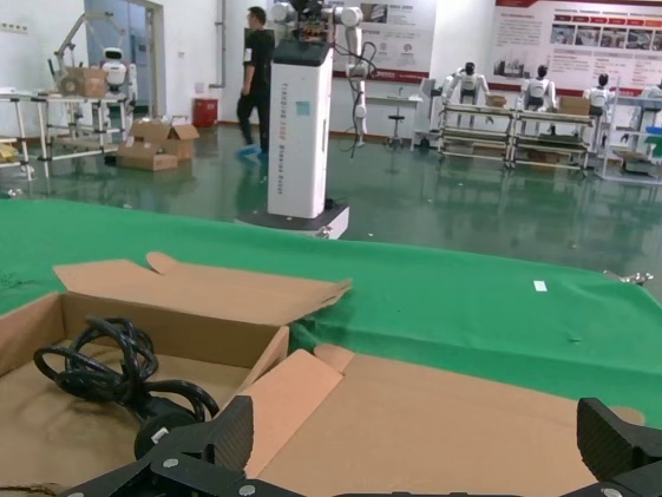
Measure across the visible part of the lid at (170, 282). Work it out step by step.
True span ≈ 31.0 cm
Edges: (59, 266), (326, 305)
Span in pixels = √((326 - 59)² + (305 - 266)²) = 270 px
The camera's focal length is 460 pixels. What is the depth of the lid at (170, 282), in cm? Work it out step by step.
Depth = focal length · true span / span in pixels = 460 · 31.0 / 270 = 52.8 cm
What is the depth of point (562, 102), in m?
6.228
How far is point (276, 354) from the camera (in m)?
0.404
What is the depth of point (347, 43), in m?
2.652
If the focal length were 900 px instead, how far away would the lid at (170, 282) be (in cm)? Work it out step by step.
Depth = focal length · true span / span in pixels = 900 · 31.0 / 270 = 103.3 cm
